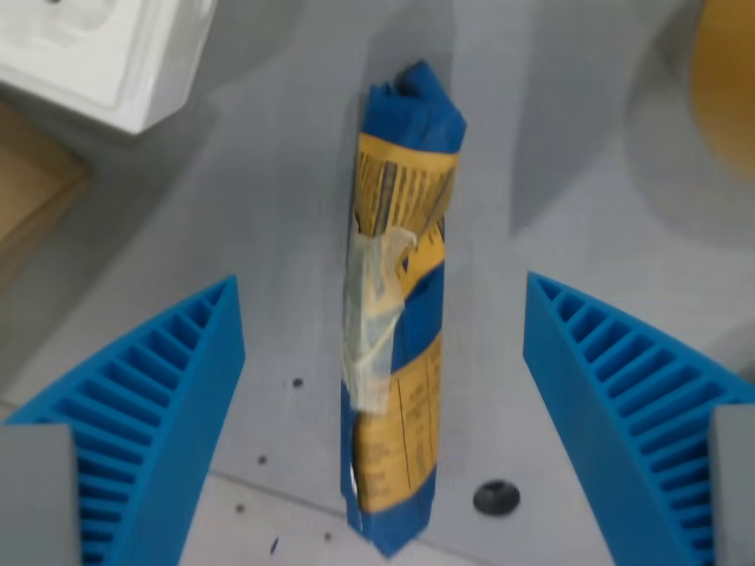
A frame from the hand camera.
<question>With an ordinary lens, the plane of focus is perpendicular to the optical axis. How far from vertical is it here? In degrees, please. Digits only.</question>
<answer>66</answer>
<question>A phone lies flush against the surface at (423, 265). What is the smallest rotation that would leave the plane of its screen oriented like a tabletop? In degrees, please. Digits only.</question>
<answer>51</answer>
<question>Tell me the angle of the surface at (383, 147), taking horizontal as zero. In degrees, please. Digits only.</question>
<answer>54</answer>
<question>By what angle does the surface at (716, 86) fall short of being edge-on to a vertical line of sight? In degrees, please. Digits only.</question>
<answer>0</answer>
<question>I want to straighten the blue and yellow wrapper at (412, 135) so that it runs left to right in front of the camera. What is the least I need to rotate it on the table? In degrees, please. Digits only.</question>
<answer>89</answer>
